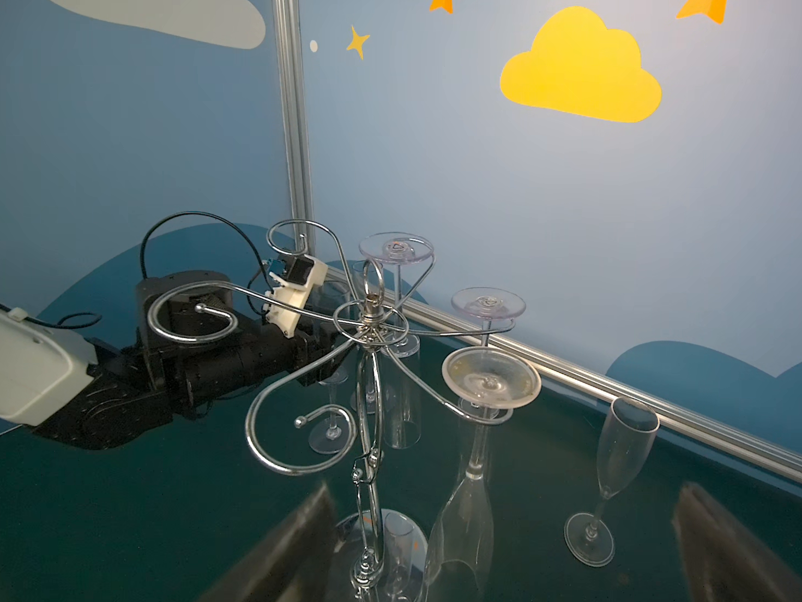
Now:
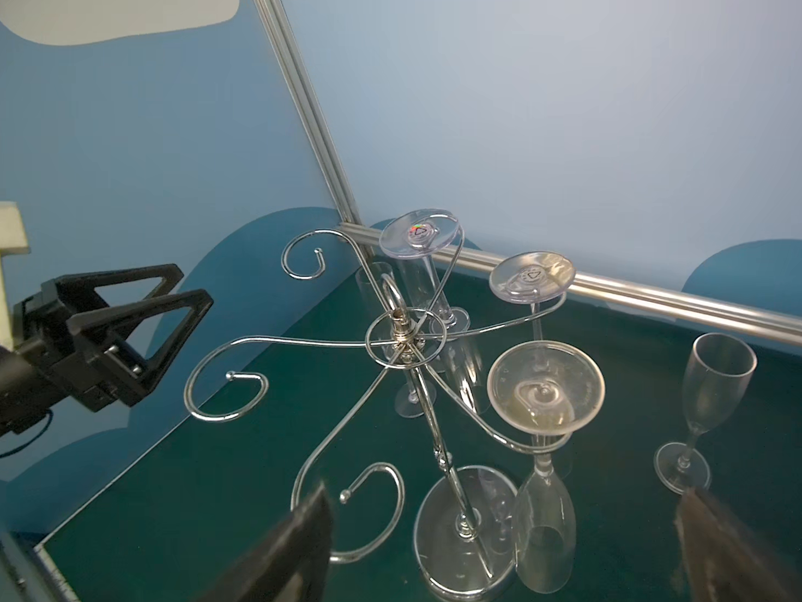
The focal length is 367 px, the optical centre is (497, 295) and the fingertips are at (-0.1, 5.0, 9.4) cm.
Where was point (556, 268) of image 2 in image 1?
[509, 304]
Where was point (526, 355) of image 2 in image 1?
[477, 356]
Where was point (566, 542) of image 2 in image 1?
[478, 581]
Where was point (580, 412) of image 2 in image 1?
[519, 396]
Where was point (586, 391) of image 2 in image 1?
[525, 385]
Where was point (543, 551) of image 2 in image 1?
[454, 584]
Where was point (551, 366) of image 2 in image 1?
[497, 366]
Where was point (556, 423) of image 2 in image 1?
[498, 401]
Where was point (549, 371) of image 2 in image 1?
[495, 371]
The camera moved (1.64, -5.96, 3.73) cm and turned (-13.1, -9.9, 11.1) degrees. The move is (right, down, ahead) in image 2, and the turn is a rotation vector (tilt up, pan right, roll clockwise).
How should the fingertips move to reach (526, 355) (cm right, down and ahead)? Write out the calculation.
In image 1: (477, 356)
Lens distortion: small
With the camera's turn undone = (477, 356) rotated by (13.1, 9.9, -11.1) degrees = (544, 268)
Parallax in y = 268 - 355 = -87 px
Pixels from centre = 268 - 295 = -27 px
Depth = (focal length × move down - pixels from centre × move ahead) / parallax = (367 × (-5.96) - (-27) × 3.73) / (-87) = (-2187.32 - (-100.71)) / (-87) = -2086.61 / (-87) = 24.0 cm
Right of the camera ≈ 1.9 cm
Down from the camera ≈ 3.7 cm
From the fingertips = (right, down, depth) - fingertips = (1.9, 3.7, 24.0) - (-0.1, 5.0, 9.4) = (2.0, -1.3, 14.6) cm
Between the fingers? no
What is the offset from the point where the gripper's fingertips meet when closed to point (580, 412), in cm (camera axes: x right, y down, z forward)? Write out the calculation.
In image 1: (519, 396)
Lens distortion: small
With the camera's turn undone = (519, 396) rotated by (13.1, 9.9, -11.1) degrees = (593, 299)
Parallax in y = 299 - 412 = -113 px
Pixels from centre = 299 - 295 = 4 px
Depth = (focal length × move down - pixels from centre × move ahead) / parallax = (367 × (-5.96) - 4 × 3.73) / (-113) = (-2187.32 - 14.92) / (-113) = -2202.24 / (-113) = 19.5 cm
Right of the camera ≈ 4.4 cm
Down from the camera ≈ 5.9 cm
From the fingertips = (right, down, depth) - fingertips = (4.4, 5.9, 19.5) - (-0.1, 5.0, 9.4) = (4.5, 0.9, 10.1) cm
Between the fingers? no
